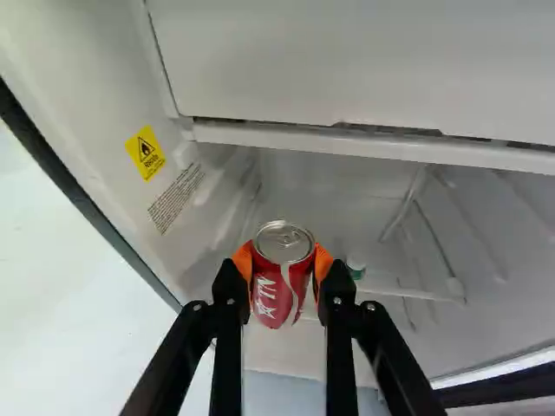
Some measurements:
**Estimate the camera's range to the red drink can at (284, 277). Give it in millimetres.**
173

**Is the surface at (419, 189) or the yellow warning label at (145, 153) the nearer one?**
yellow warning label at (145, 153)

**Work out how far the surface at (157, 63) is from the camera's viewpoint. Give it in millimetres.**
142

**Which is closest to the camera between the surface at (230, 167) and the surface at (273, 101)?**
surface at (273, 101)

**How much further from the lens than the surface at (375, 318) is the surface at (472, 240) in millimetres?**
205

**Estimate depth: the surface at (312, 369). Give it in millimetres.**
571

